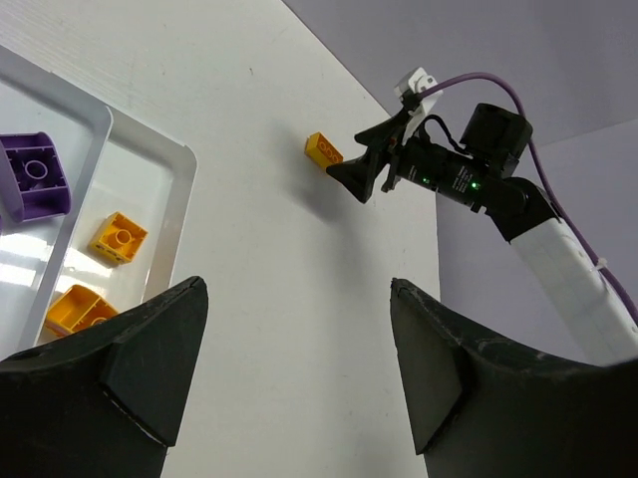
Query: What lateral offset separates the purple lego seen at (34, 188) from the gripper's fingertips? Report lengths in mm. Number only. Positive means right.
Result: -196
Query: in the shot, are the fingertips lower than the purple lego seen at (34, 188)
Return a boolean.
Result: true
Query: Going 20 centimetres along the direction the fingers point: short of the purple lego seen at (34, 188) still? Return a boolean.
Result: false
